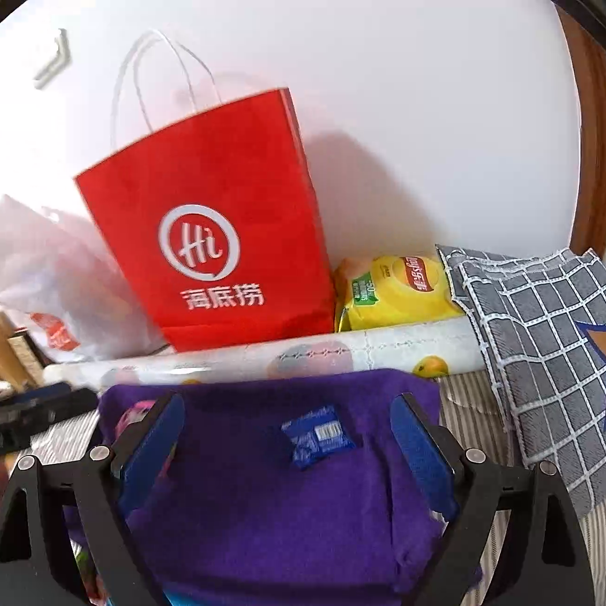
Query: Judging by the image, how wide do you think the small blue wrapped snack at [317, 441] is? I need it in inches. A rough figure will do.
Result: 2 in
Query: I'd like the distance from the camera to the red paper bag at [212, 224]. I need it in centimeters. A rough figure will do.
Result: 24 cm
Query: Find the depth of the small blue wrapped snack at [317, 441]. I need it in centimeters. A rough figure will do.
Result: 23 cm
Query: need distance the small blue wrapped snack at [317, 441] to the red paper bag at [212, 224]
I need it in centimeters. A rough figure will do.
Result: 21 cm
